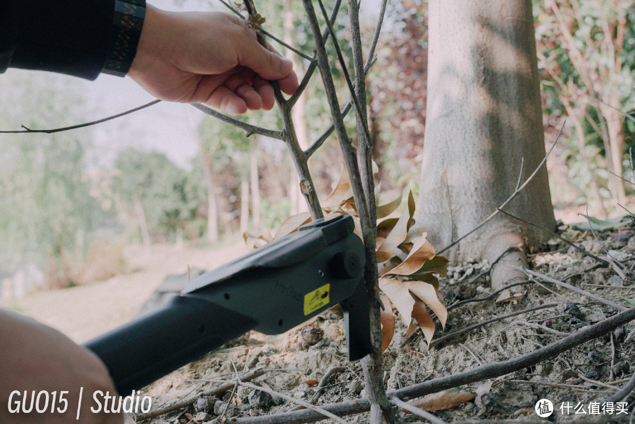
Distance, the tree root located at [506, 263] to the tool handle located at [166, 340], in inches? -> 24.1 in
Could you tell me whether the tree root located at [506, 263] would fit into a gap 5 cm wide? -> no
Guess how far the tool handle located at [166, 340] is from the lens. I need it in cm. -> 45.4 cm
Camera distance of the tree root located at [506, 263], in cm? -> 86.0 cm
